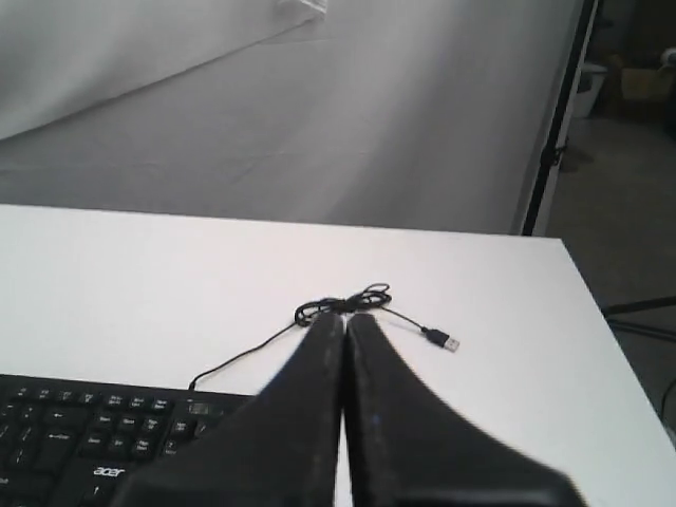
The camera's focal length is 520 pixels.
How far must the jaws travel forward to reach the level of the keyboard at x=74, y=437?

around 9.0 inches

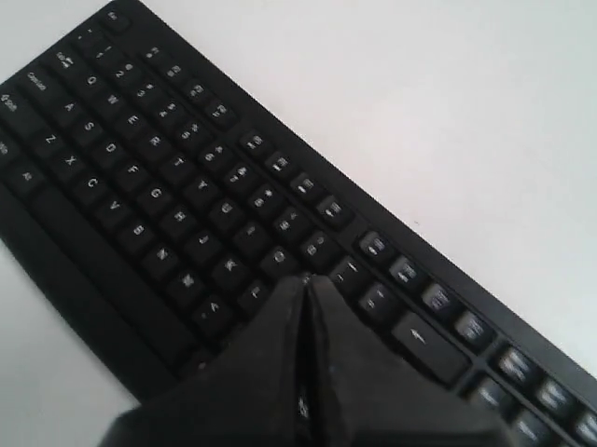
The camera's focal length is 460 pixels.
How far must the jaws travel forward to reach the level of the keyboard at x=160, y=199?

around 4.8 inches

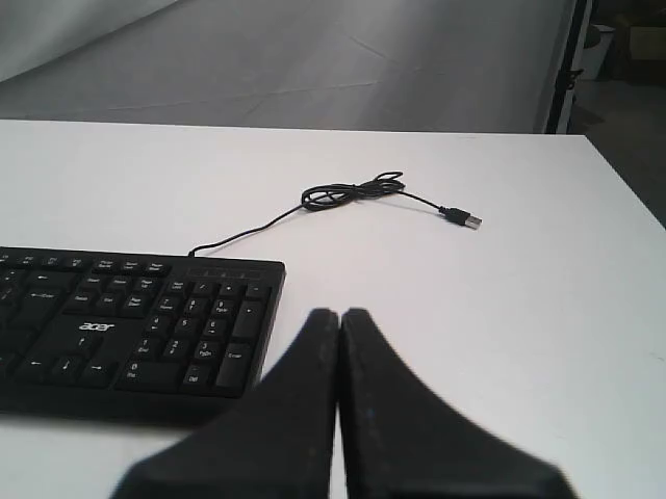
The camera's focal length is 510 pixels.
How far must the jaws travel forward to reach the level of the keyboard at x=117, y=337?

around 7.5 inches

